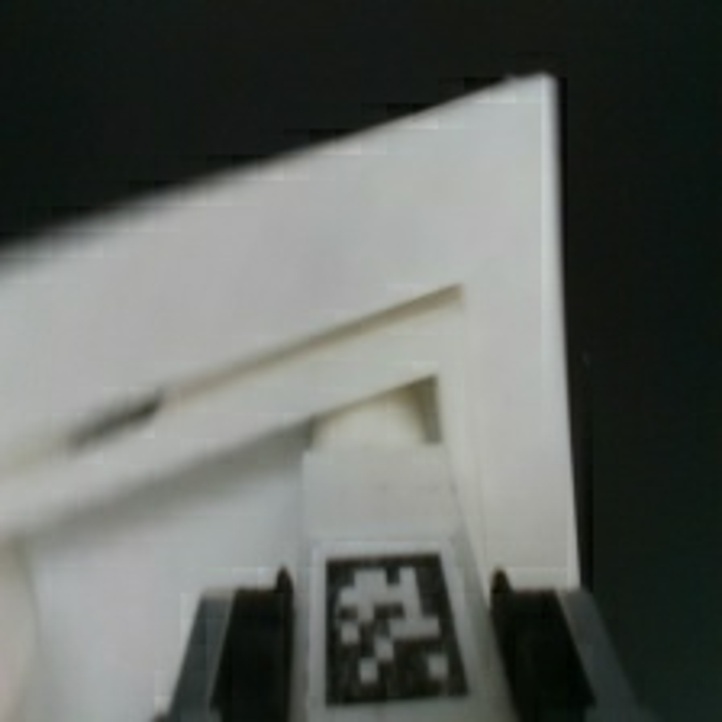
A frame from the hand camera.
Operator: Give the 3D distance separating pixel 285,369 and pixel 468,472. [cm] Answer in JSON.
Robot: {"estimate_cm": 4.3}
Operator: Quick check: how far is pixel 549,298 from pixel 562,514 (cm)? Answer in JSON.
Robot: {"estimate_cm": 2.8}
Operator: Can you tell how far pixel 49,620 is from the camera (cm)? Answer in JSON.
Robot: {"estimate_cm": 14.6}
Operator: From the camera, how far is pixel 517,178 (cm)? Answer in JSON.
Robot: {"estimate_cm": 10.4}
